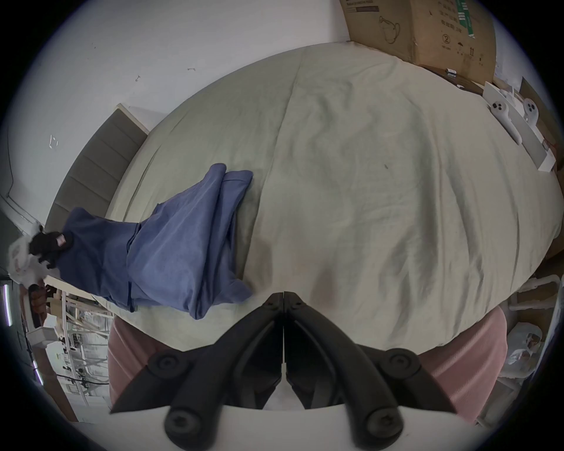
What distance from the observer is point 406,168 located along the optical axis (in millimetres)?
138

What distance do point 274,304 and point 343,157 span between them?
16.3 centimetres

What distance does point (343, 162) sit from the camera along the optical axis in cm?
16.7

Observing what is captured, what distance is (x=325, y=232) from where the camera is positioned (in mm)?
144

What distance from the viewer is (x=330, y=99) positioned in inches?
8.74

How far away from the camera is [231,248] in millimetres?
164

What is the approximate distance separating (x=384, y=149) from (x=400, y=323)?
0.176m

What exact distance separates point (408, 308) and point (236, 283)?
0.148 meters

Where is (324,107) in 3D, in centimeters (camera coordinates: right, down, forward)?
(6.7, -18.7, 21.7)

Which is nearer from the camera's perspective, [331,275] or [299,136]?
[331,275]

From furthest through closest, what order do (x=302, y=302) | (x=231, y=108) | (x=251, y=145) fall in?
(x=231, y=108), (x=251, y=145), (x=302, y=302)

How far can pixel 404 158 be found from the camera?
14.3 cm

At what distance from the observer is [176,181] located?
0.914 feet

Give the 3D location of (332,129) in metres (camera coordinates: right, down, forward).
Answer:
(0.067, -0.128, 0.192)

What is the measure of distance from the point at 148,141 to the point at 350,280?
1.087m

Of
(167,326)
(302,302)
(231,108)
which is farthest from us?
(231,108)

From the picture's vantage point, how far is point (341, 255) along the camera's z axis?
132 millimetres

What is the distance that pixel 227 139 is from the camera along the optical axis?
10.50 inches

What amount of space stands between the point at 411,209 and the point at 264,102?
335 mm

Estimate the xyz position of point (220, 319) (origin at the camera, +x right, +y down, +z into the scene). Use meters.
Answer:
(-0.063, 0.096, 0.146)

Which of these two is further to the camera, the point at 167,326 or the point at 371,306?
the point at 167,326

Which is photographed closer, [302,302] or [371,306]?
[302,302]

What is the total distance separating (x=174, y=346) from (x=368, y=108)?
43.0 cm
